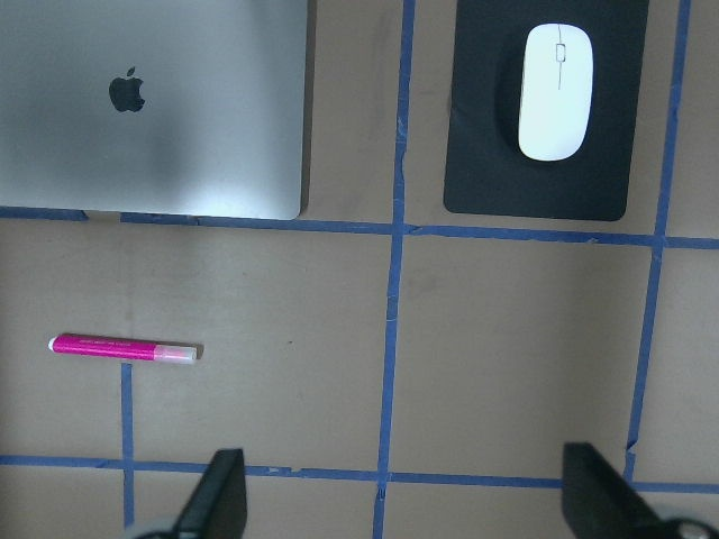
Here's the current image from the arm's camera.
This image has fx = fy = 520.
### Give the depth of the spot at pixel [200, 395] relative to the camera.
It's roughly 49.7 cm from the lens.

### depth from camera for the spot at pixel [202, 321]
About 48.7 cm from the camera.

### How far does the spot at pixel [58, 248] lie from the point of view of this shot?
Around 47.7 cm.

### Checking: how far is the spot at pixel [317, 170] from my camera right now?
Maybe 46.7 cm.

